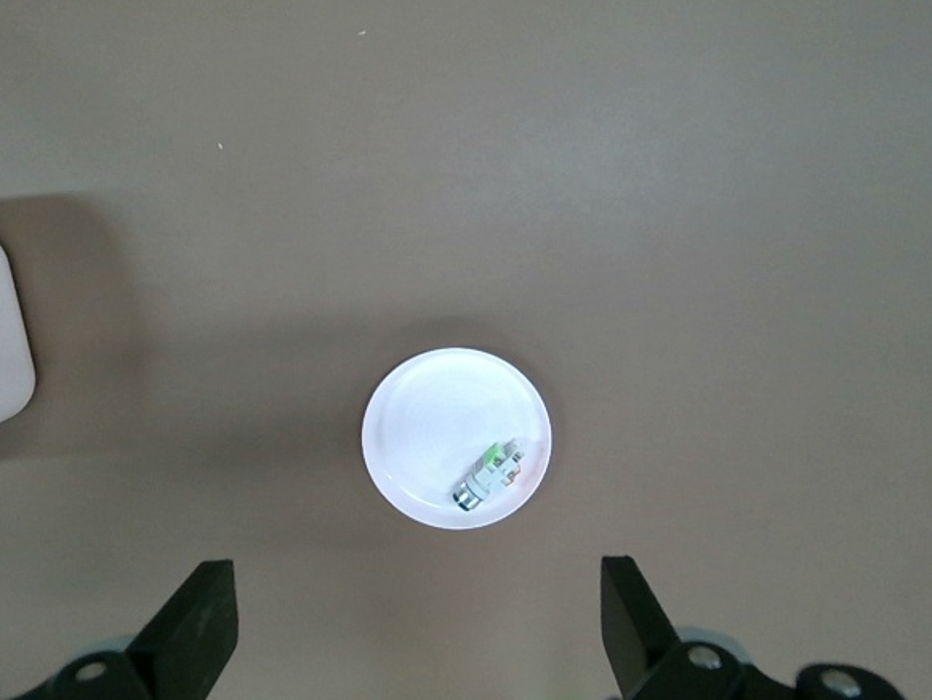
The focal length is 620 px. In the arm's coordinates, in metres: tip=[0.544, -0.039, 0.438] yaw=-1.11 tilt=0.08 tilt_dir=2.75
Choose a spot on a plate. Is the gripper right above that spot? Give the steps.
Plate: pixel (450, 404)
Going straight down, the gripper lands at: (470, 329)
Error right in the picture ≈ -0.020 m
Error up in the picture ≈ -0.074 m
Picture right, in the arm's axes = (cos(yaw), sin(yaw)) = (cos(-1.11), sin(-1.11)) = (0.445, -0.896)
Picture up, in the arm's axes = (-sin(yaw), cos(yaw)) = (0.896, 0.445)
Move = error right × picture right + error up × picture up = -0.020 × (0.445, -0.896) + (-0.074) × (0.896, 0.445) = (-0.075, -0.015) m
Goal = tip + move = (0.544, -0.039) + (-0.075, -0.015) = (0.469, -0.054) m
Length of the move = √((-0.075)² + (-0.015)²) = 0.076 m
Lined up (within 0.02 m)? 0.076 ≥ 0.02, so no
